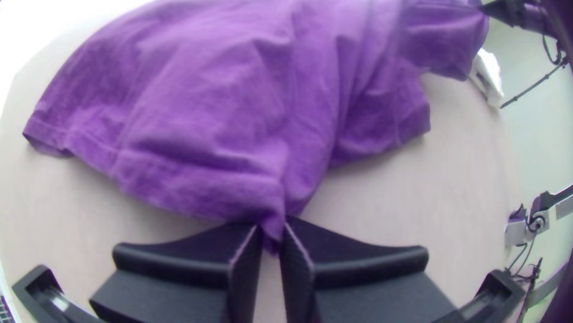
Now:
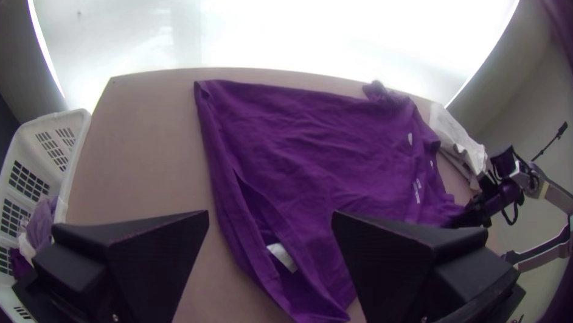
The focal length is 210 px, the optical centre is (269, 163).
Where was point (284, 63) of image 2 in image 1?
out of view
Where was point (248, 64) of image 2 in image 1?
out of view
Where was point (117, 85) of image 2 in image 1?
[15, 81]
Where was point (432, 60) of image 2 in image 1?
out of view
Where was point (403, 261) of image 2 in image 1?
on the gripper
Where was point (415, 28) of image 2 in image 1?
out of view
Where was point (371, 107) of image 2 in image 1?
out of view
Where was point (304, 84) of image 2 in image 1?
out of view
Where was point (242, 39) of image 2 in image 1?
out of view
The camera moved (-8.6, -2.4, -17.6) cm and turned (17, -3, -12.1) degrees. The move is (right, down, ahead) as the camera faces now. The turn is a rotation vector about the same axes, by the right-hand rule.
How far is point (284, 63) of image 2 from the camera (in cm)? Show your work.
Match in image 1: out of view, so can't triangulate
Estimated depth ≈ 61.8 cm
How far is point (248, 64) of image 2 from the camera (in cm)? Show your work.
Match in image 1: out of view, so can't triangulate
Estimated depth ≈ 60.6 cm
